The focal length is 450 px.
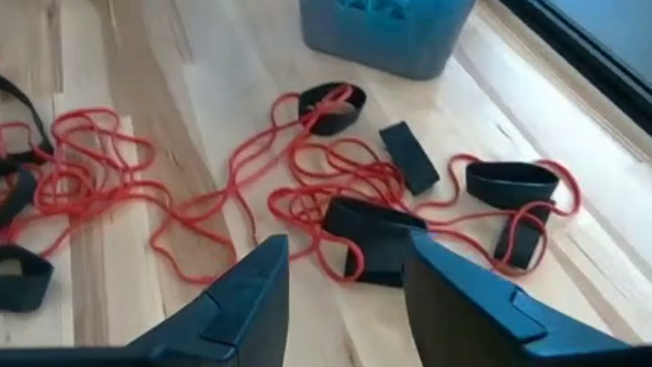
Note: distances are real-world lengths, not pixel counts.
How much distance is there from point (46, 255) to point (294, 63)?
8.84 inches

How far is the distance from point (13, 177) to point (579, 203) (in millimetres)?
356

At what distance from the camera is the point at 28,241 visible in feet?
0.81

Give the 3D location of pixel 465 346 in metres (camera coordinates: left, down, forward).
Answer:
(-0.022, 0.026, 0.074)

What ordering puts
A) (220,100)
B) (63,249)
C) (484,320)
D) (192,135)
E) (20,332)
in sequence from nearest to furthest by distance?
1. (484,320)
2. (20,332)
3. (63,249)
4. (192,135)
5. (220,100)

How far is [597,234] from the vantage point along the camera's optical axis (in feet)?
0.94

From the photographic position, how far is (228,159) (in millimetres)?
298

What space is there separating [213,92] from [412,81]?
0.16m

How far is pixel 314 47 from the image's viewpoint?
0.38m

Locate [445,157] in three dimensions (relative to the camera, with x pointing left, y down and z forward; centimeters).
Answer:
(-8.2, -1.8, 31.5)

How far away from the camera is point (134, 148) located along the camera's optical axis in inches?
11.67

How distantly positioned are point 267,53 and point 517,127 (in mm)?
204

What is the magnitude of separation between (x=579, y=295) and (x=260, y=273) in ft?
0.79

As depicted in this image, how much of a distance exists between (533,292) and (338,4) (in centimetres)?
23.6

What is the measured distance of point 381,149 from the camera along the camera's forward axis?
0.31 meters

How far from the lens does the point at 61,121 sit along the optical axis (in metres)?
0.30

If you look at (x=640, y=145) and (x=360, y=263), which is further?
(x=640, y=145)

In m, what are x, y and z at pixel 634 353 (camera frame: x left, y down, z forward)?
(-0.028, 0.015, 0.042)

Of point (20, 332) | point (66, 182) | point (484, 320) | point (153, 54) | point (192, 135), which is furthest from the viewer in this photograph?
point (153, 54)

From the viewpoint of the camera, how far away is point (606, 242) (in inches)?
11.11

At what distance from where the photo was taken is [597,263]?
0.27 meters

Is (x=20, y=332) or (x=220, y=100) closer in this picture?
(x=20, y=332)

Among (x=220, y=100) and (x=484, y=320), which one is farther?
(x=220, y=100)
